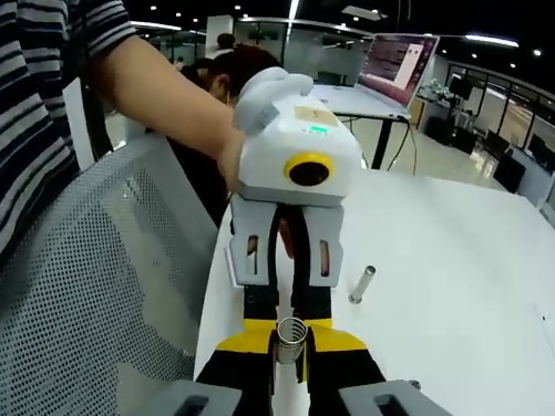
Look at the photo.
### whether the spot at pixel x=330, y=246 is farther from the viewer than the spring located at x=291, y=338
Yes

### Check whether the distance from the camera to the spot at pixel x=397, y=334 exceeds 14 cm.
Yes

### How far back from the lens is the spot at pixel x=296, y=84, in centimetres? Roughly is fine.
Around 13 cm

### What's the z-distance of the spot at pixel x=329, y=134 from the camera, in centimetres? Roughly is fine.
Around 12 cm

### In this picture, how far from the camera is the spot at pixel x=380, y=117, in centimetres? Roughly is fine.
Around 49 cm

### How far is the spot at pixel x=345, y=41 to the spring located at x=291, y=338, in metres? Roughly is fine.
Around 6.22 m

